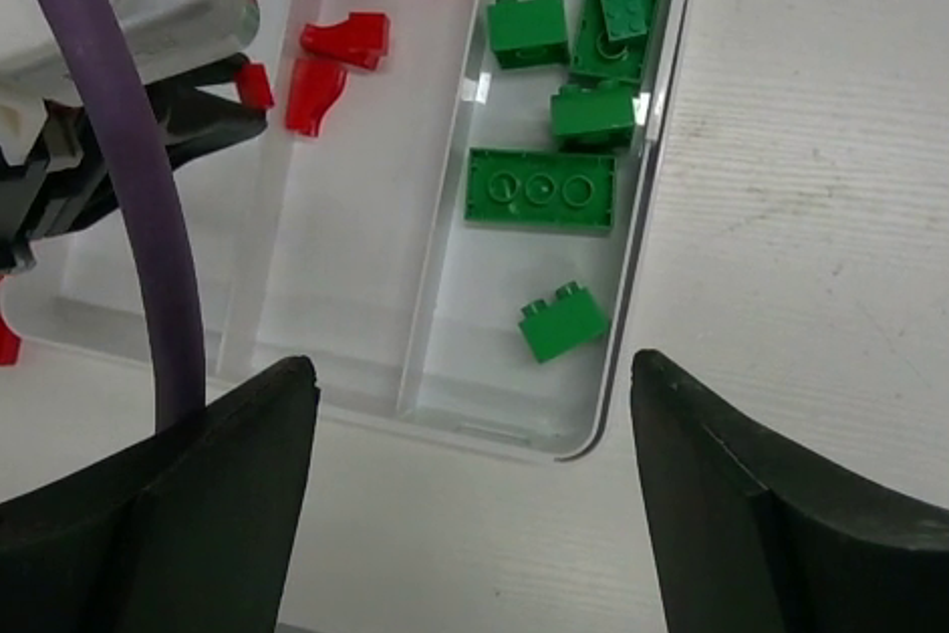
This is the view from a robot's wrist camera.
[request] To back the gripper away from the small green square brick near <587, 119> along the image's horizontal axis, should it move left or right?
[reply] left
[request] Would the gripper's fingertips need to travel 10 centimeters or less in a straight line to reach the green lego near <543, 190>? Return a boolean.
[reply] false
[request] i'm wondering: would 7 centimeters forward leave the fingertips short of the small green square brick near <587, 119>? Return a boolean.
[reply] true
